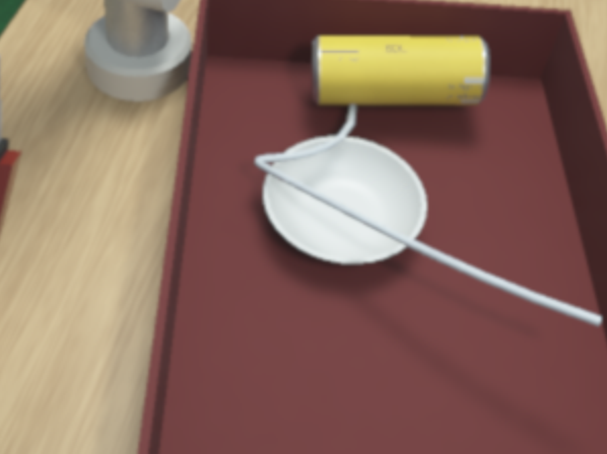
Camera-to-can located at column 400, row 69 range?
26.9 in.
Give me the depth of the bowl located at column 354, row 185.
27.0 in.
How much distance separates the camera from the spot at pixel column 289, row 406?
22.6 in.
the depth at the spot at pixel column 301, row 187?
24.5 in.
